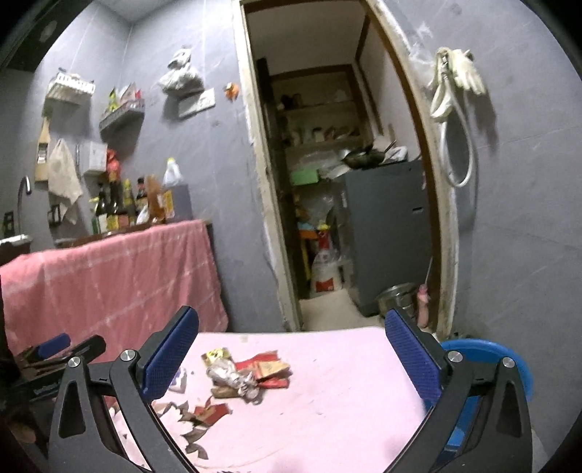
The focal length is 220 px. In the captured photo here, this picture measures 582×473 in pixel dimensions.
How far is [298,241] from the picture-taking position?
1678 mm

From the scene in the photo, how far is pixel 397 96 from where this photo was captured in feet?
3.75

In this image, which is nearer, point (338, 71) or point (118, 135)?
point (118, 135)

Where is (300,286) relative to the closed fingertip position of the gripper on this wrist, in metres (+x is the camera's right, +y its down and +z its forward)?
(0.087, 0.299, 1.565)

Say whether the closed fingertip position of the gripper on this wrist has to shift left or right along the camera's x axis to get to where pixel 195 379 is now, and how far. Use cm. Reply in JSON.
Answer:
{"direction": "left", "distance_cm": 16.2}

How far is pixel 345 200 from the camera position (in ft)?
3.93

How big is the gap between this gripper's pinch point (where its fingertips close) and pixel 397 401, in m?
0.22

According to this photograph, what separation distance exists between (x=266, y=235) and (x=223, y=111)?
53.0cm

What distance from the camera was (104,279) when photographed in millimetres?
309

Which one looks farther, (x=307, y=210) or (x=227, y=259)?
(x=307, y=210)

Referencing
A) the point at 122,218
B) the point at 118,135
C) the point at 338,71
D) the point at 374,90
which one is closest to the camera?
the point at 122,218

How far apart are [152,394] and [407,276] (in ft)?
4.39

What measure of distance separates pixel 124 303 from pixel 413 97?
3.963ft

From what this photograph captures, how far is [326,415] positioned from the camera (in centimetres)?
21.2

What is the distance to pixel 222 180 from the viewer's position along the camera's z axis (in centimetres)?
80.2

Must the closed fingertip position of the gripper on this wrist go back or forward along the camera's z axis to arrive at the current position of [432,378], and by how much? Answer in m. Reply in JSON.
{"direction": "back", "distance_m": 0.073}

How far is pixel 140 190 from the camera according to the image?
788mm

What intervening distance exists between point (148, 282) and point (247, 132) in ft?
2.06

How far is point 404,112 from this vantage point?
1137 mm

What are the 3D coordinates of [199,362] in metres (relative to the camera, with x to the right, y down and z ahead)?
(-0.170, 0.230, 0.357)

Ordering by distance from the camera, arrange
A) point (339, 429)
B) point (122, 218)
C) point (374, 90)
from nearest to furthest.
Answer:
point (339, 429)
point (122, 218)
point (374, 90)

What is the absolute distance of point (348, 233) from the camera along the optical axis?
4.184ft

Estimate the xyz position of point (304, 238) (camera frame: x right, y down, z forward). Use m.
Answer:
(0.119, -0.029, 1.717)

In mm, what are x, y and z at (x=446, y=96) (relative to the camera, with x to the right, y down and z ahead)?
(567, -525, 519)

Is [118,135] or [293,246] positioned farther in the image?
[293,246]

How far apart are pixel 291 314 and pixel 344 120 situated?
187.4 cm

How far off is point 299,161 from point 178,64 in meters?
1.43
